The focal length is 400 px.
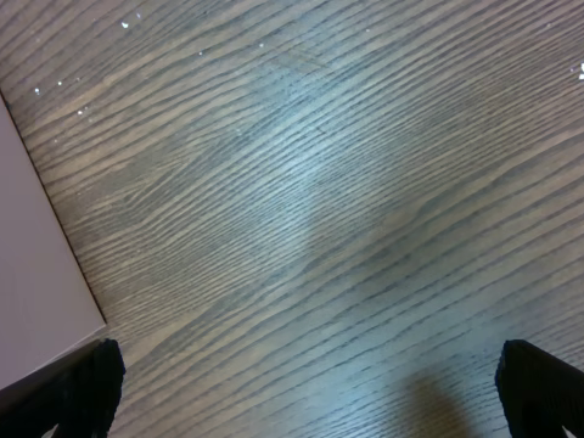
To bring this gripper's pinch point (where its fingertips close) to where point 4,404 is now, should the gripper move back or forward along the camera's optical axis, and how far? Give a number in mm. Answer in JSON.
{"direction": "back", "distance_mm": 30}

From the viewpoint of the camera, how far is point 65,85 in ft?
0.87

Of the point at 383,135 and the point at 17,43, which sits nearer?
the point at 383,135

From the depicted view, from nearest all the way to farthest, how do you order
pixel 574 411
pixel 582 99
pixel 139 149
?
pixel 574 411 → pixel 582 99 → pixel 139 149

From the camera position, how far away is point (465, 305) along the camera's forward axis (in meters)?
0.24

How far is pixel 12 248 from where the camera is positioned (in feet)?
0.77

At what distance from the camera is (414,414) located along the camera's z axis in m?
0.26

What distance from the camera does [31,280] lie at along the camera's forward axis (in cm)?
23.7

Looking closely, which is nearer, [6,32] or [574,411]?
[574,411]

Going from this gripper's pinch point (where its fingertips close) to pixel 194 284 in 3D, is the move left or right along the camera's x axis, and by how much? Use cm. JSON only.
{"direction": "left", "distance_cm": 6.9}

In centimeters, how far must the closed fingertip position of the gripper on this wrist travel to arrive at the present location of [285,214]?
16.3

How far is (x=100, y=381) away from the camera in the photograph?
0.290 feet

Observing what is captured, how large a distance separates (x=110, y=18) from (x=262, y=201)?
0.15 meters

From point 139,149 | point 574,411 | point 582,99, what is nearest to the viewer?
point 574,411

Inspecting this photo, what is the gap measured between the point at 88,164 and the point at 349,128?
0.18 m

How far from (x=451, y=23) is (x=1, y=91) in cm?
29.5

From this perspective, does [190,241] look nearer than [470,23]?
No

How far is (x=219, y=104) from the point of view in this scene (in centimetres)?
25.0

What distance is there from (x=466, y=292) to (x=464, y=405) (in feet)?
0.25

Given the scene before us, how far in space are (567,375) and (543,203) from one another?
19.1cm

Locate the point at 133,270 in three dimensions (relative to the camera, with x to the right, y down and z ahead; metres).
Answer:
(-0.109, 0.036, 0.275)

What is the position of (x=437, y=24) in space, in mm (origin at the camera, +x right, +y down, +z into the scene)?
(84, -113, 224)

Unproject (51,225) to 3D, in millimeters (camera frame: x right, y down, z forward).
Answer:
(-162, 4, 270)

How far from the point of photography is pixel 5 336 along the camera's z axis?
0.21m

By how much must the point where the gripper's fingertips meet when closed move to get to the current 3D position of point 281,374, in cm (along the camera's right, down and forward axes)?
(-1.0, 7.1, 17.4)

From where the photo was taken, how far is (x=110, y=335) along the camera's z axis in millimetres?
285

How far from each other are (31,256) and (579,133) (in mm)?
334
